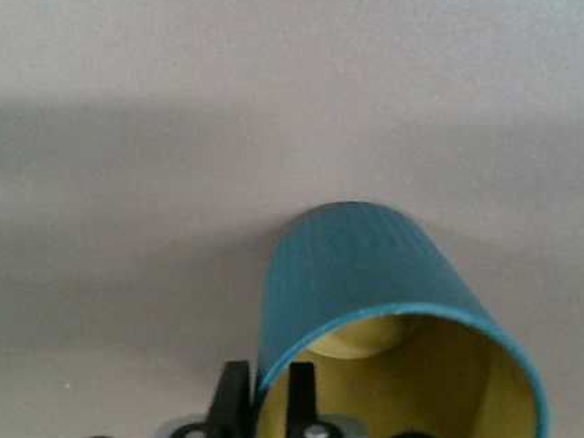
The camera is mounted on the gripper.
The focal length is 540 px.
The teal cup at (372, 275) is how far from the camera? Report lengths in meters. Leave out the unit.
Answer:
0.15
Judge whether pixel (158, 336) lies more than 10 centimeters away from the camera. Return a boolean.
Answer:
true
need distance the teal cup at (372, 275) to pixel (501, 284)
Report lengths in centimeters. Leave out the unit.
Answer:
10
